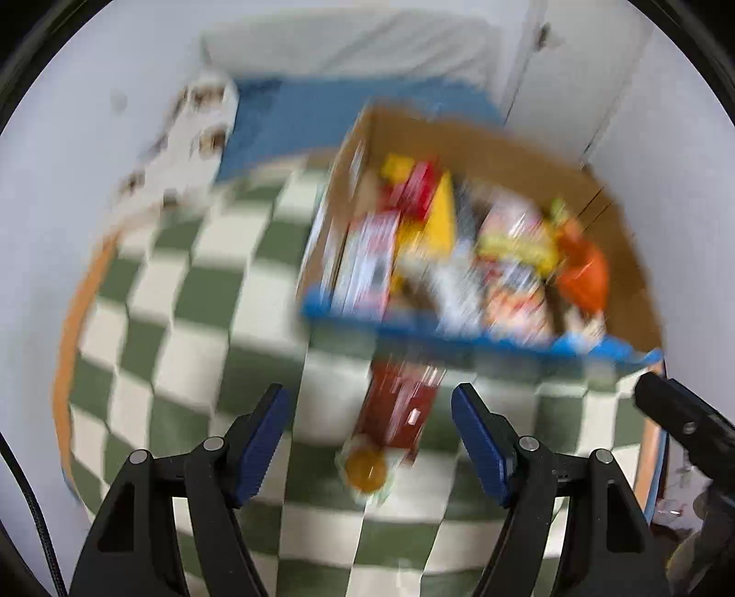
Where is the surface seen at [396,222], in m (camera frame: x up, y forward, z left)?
(0.088, 0.272, -0.029)

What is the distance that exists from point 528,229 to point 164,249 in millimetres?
447

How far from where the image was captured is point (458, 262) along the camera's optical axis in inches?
10.06

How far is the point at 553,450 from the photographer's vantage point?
22.0 cm

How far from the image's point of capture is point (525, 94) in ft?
3.699

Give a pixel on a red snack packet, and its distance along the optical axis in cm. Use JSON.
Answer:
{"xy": [397, 408], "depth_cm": 21.6}

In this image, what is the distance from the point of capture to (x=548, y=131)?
4.396 feet

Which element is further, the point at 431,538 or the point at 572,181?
the point at 572,181

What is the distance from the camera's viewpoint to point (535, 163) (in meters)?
0.258

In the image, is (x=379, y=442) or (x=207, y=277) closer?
(x=379, y=442)

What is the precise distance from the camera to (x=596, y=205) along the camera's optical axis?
0.273 m

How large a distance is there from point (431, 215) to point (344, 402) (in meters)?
0.201

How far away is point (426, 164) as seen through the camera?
289mm

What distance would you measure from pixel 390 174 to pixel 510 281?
17.9 cm

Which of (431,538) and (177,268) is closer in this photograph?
(431,538)

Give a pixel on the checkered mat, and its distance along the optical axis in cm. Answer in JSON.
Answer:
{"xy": [184, 321], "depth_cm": 26.3}

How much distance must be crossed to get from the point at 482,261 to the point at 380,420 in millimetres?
179

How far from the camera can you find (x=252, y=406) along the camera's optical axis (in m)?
0.233

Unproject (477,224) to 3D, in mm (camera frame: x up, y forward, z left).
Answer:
(94, 280, -120)
